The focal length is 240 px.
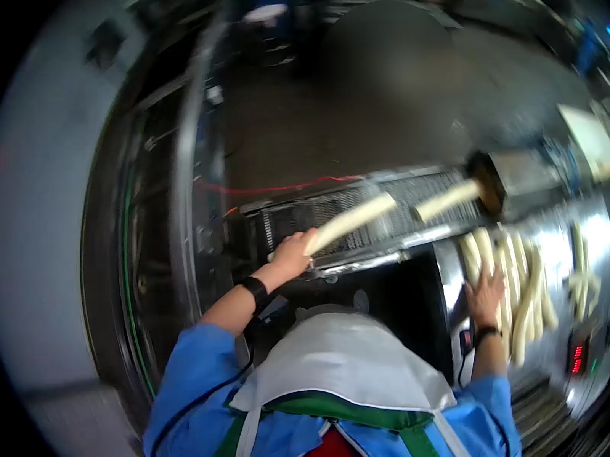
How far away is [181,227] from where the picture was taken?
0.700 metres

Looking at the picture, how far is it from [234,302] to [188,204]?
0.475 m

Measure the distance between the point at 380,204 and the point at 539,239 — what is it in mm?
593

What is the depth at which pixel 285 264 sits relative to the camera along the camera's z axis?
19.63 inches

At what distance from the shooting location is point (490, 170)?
1.765 ft

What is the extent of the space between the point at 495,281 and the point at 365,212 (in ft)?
1.415

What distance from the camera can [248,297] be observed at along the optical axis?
0.415 metres

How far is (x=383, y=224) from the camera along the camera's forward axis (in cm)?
61.7

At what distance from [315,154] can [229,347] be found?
158.5cm

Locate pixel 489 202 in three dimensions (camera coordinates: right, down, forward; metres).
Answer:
(0.556, -0.082, 0.549)

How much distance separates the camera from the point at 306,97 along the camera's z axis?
1994 millimetres

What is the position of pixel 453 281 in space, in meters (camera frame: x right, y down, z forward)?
(0.408, 0.149, 0.544)

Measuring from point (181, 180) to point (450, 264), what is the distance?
0.912m

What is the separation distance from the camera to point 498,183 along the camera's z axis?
0.512 meters

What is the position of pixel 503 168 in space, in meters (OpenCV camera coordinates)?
(0.561, -0.179, 0.476)

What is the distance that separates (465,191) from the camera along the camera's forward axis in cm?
60.1

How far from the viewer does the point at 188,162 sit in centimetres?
76.5
